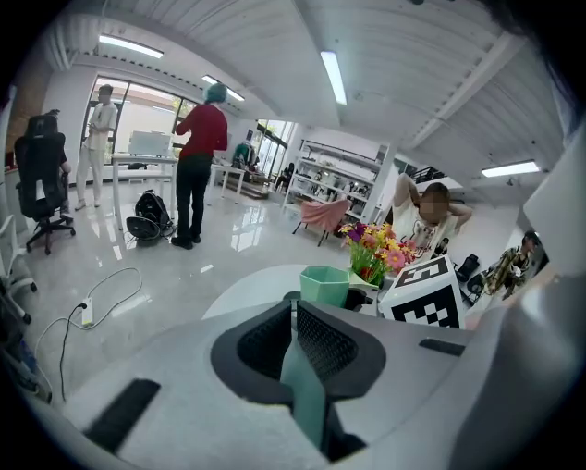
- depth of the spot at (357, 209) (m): 3.14
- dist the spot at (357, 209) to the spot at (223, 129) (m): 3.06
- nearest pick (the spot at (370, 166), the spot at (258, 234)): spot at (258, 234)
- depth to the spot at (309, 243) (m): 2.23
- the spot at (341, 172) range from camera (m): 2.91
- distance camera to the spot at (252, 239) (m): 1.81
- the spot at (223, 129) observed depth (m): 0.99
